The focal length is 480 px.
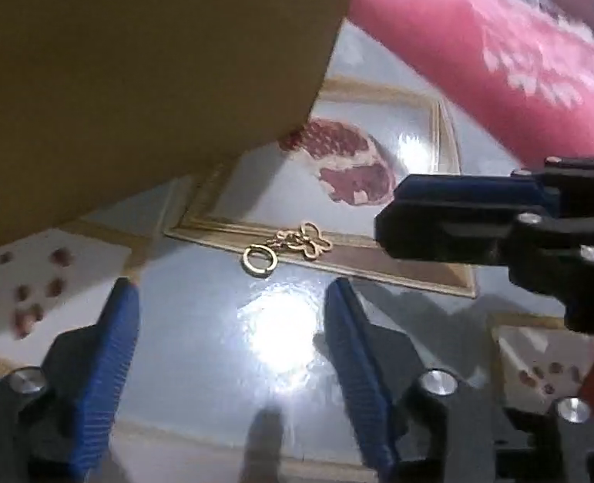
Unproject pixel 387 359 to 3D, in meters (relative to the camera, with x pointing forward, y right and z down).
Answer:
(0.092, 0.018, 0.024)

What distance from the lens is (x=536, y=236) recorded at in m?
0.116

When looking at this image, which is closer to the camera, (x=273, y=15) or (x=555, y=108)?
(x=273, y=15)

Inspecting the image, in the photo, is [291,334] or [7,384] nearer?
[7,384]

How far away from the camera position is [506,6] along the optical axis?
0.386 m

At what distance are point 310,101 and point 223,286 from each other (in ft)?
0.336

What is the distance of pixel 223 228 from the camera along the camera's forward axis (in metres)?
0.180

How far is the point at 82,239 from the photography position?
159mm

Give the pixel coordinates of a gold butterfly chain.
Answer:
(287, 247)

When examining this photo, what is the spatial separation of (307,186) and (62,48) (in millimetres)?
124

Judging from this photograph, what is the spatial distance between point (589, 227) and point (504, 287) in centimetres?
9.9

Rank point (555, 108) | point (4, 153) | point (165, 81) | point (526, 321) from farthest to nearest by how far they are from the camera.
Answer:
point (555, 108) → point (526, 321) → point (165, 81) → point (4, 153)

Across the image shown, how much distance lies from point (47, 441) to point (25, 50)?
0.093 metres

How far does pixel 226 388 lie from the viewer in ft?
0.465

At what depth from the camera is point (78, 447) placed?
2.63 inches

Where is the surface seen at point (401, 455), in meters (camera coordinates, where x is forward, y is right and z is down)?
(0.071, 0.018, 0.035)

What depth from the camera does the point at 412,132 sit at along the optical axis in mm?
248

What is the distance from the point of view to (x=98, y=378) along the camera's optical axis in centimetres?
8.1
